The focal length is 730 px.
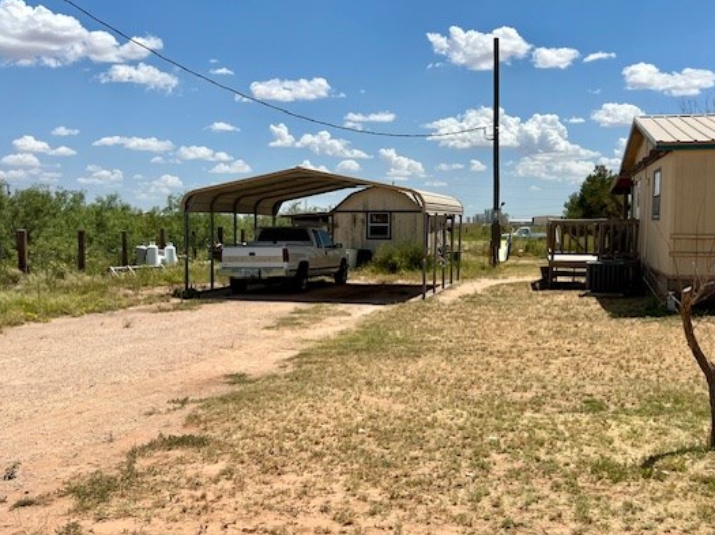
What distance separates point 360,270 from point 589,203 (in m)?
21.8

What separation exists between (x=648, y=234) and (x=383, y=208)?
524 inches

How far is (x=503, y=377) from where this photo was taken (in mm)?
7875

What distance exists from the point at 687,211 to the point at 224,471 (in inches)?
437

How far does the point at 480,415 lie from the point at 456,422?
0.30 meters

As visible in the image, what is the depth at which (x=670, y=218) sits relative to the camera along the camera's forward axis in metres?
13.5

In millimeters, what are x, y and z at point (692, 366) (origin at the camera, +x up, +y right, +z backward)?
(-1124, 3783, -8269)

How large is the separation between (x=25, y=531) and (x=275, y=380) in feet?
13.0

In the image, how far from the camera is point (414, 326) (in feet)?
39.5

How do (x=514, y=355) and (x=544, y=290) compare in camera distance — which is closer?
(x=514, y=355)

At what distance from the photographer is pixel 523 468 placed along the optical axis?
16.3 ft

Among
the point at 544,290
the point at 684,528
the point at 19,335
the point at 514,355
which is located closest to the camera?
the point at 684,528

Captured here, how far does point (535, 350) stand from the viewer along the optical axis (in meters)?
9.54

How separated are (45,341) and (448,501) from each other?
857 centimetres

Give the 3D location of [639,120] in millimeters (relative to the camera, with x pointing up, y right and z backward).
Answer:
(3187, 6113, -15954)

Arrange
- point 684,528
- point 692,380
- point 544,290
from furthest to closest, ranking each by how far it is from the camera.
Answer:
point 544,290 > point 692,380 > point 684,528

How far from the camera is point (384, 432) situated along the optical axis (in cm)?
586

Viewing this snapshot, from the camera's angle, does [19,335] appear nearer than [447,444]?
No

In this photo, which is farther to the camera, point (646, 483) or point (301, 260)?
point (301, 260)

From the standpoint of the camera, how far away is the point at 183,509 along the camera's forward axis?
4.37 meters

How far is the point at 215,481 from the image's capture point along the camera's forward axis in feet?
15.9

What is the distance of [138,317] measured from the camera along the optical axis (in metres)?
13.9

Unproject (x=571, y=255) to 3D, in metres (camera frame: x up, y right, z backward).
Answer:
(0.33, 5.81, -19.93)
